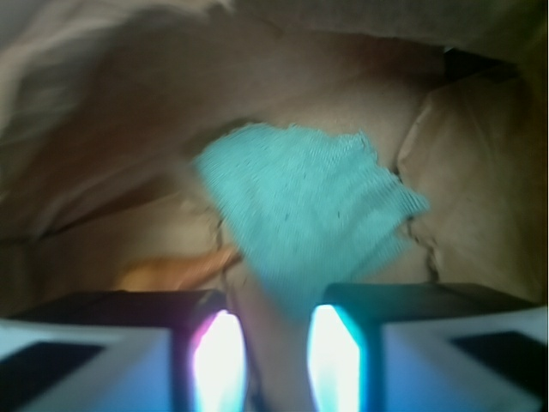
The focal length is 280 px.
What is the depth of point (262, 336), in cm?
14.8
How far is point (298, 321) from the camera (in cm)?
14.7
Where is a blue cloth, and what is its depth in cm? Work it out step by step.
Pixel: (311, 209)
Opposite edges: (271, 126), (364, 275)
Size in pixels = √((364 − 271)² + (275 − 126)²) = 176 px
Physical size ≈ 9.2 cm
Depth = focal length × physical size ÷ size in pixels = 280 × 9.2 ÷ 176 = 14.6 cm
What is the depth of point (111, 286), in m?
0.156
